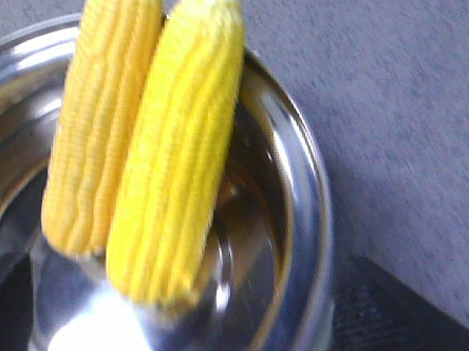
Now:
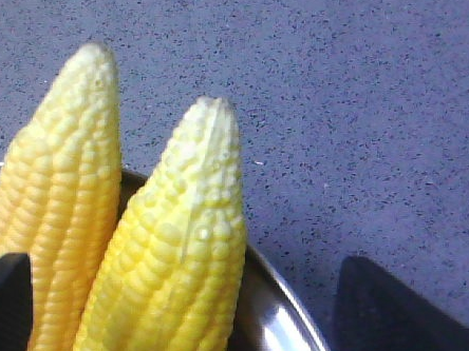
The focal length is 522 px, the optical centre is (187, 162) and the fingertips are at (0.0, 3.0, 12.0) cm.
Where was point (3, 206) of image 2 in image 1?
[91, 19]
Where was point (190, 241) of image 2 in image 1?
[211, 26]
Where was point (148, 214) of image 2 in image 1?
[185, 11]
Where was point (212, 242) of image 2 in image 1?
[224, 28]
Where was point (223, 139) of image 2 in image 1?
out of view
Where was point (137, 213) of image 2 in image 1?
[178, 12]
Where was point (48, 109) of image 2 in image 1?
out of view
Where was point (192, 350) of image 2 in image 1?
[213, 100]
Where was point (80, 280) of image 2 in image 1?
[140, 74]
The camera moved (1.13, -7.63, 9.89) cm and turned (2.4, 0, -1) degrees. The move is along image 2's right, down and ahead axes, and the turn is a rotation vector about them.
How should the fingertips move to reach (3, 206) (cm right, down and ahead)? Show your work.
Match in image 1: (91, 19)
Lens distortion: small
Without the rotation = (91, 19) rotated by (-2.4, 0, 1) degrees = (94, 41)
Shift in y = 41 − 206 = -165 px
Pixels from centre = 41 − 162 = -121 px
Depth = (focal length × move down − pixels from centre × move ahead) / shift = (522 × (-7.63) − (-121) × 9.89) / (-165) = (-3982.86 − (-1196.69)) / (-165) = -2786.17 / (-165) = 16.9 cm
Right of the camera = (x − centre x) × depth / focal length = (3 − 187) × 16.9 / 522 = -6.0 cm
Down from the camera = (y − centre y) × depth / focal length = (206 − 162) × 16.9 / 522 = 1.4 cm
Offset = (right, down, depth) − fingertips = (-6.0, 1.4, 16.9) − (0.0, 3.0, 12.0) = (-6.0, -1.6, 4.9) cm
Between the fingers? no
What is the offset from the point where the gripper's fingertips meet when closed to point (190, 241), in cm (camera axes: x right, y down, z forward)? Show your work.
Match in image 1: (211, 26)
Lens distortion: small
Without the rotation = (211, 26) rotated by (-2.4, 0, 1) degrees = (213, 50)
Shift in y = 50 − 241 = -191 px
Pixels from centre = 50 − 162 = -112 px
Depth = (focal length × move down − pixels from centre × move ahead) / shift = (522 × (-7.63) − (-112) × 9.89) / (-191) = (-3982.86 − (-1107.68)) / (-191) = -2875.18 / (-191) = 15.1 cm
Right of the camera = (x − centre x) × depth / focal length = (190 − 187) × 15.1 / 522 = 0.1 cm
Down from the camera = (y − centre y) × depth / focal length = (241 − 162) × 15.1 / 522 = 2.3 cm
Offset = (right, down, depth) − fingertips = (0.1, 2.3, 15.1) − (0.0, 3.0, 12.0) = (0.1, -0.7, 3.1) cm
Between the fingers? no
